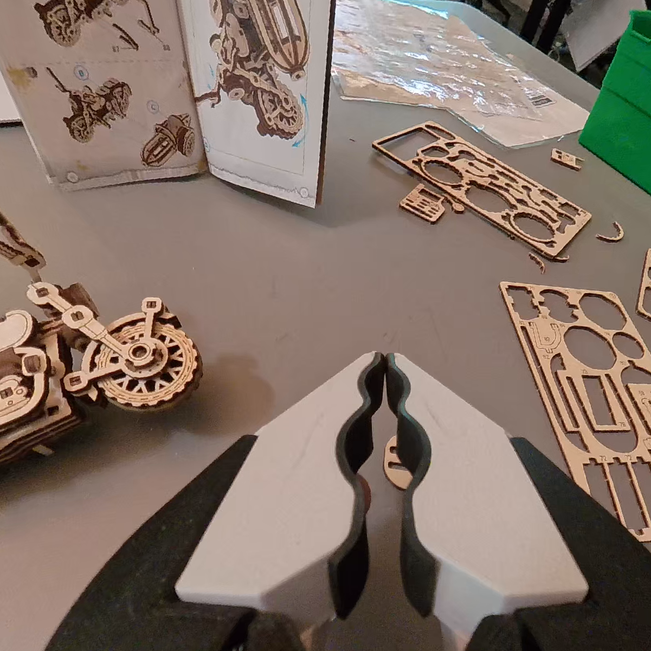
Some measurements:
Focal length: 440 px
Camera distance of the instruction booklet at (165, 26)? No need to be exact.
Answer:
265mm
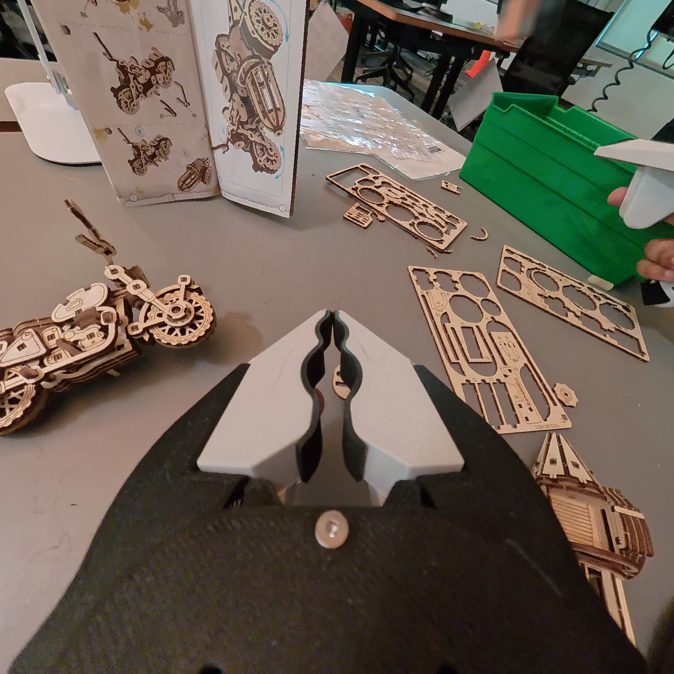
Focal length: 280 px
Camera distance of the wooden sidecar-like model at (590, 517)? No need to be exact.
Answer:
153mm
